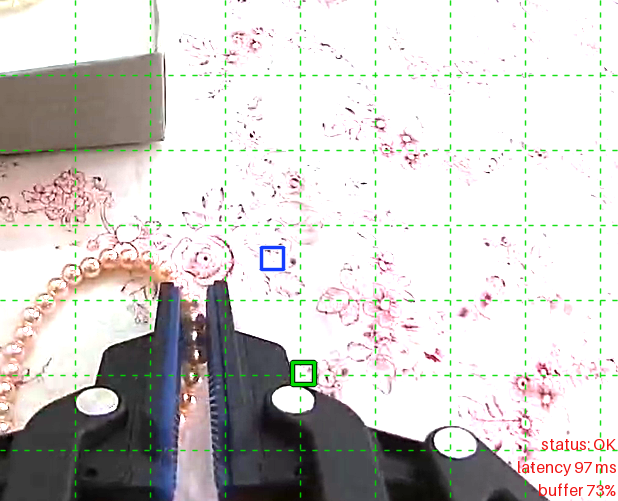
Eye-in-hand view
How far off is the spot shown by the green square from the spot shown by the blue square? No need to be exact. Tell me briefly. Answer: Around 33 millimetres, point to point.
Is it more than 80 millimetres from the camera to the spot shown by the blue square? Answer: Yes.
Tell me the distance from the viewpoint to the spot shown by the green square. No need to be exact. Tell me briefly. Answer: Depth: 127 millimetres.
